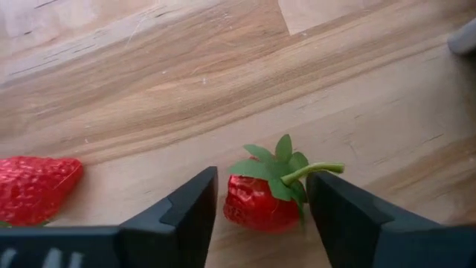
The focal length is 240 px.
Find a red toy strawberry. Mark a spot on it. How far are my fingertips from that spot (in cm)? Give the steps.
Where the fingertips would meet: at (265, 177), depth ≈ 10.9 cm
Red toy strawberry: at (266, 197), depth ≈ 9.6 cm
Ahead = object depth - fingertip depth = 9.6 - 10.9 = -1.3 cm
Right of the fingertips ≈ -0.1 cm
Down from the fingertips ≈ 0.6 cm
Distance = √(ahead² + right² + down²) = √((-1.3)² + (-0.1)² + 0.6²) = 1.4 cm
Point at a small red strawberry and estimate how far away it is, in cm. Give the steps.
Position in the image: (39, 179)
Edges: (41, 158), (41, 222)
Span in the image = 222 - 158 = 64 px
True span ≈ 2.9 cm
Depth = focal length × true span / span in the image = 240 × 2.9 / 64 = 10.9 cm
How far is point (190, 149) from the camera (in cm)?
11.9
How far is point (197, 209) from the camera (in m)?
0.073
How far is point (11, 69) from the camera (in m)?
0.135
